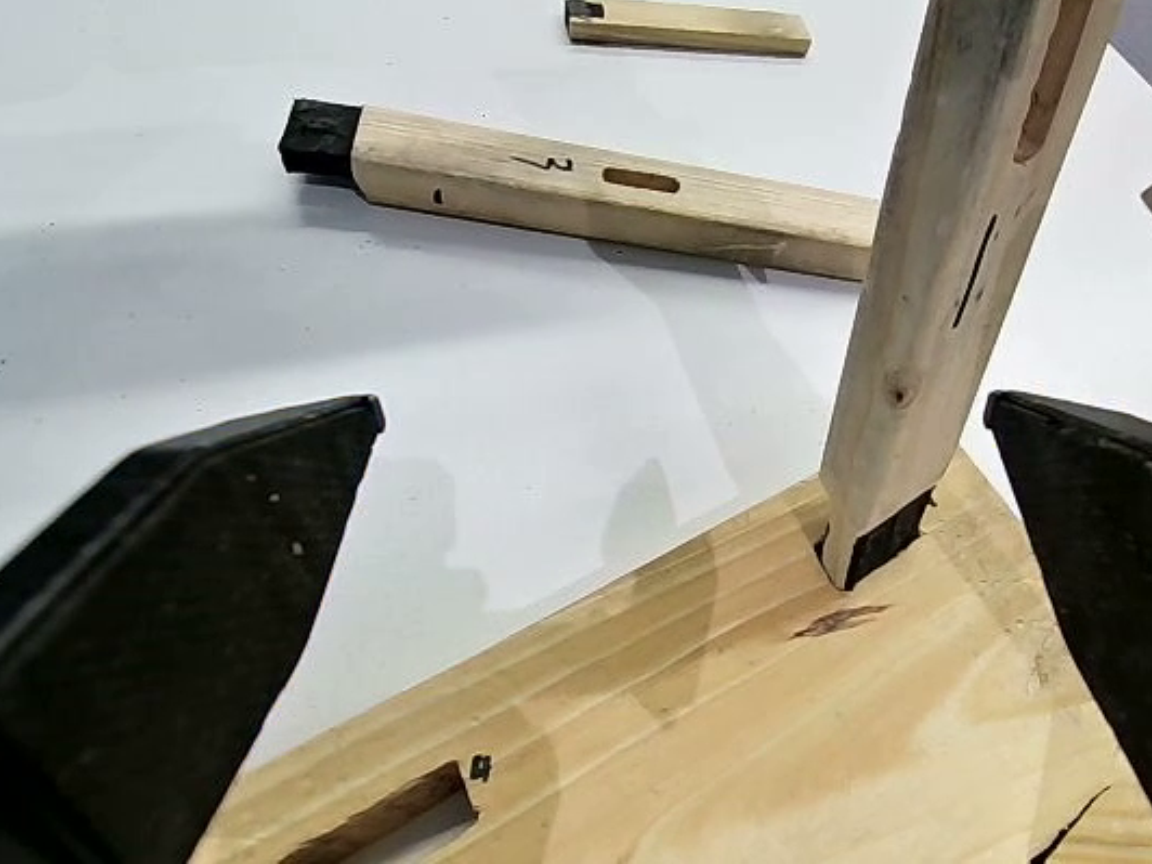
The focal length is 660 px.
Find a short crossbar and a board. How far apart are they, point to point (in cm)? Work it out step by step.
Short crossbar: at (689, 24), depth ≈ 35.0 cm
Board: at (819, 713), depth ≈ 17.0 cm
Offset in the image plane ≈ 27.6 cm
Depth offset = 35.0 - 17.0 = 18.0 cm
Total distance = √(offset in the image plane² + depth offset²) = √(27.6² + 18.0²) = 33.0 cm
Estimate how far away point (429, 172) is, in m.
0.245
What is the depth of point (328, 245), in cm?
24.8
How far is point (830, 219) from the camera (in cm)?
27.3
